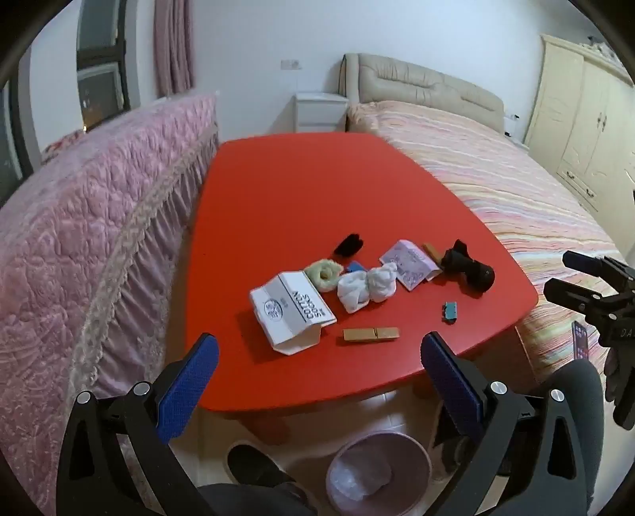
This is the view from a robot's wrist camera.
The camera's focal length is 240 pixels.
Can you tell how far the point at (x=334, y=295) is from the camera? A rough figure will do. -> 28 centimeters.
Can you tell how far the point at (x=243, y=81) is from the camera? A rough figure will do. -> 145 centimeters.
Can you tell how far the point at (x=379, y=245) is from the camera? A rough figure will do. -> 34 centimeters.
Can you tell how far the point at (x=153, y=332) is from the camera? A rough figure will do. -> 31 centimeters.
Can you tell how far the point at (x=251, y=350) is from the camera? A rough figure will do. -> 23 centimeters.
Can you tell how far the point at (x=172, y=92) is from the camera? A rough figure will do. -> 119 centimeters.
